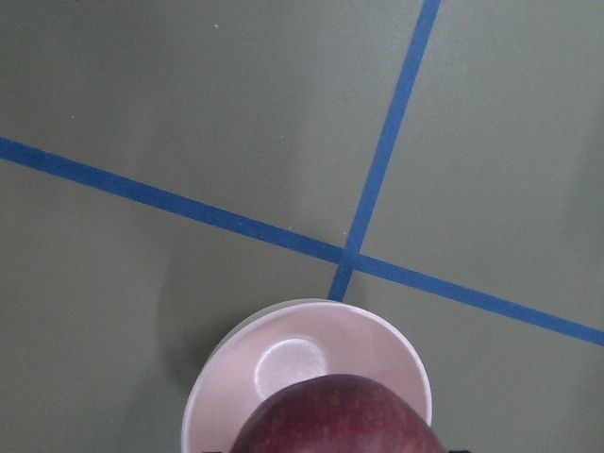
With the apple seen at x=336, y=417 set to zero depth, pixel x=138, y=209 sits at three inches.
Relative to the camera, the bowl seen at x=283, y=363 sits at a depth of ten inches.
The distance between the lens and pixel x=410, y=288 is eleven inches.
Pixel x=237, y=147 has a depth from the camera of nine inches.
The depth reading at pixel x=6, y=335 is nine inches.
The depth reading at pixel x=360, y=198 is ten inches.
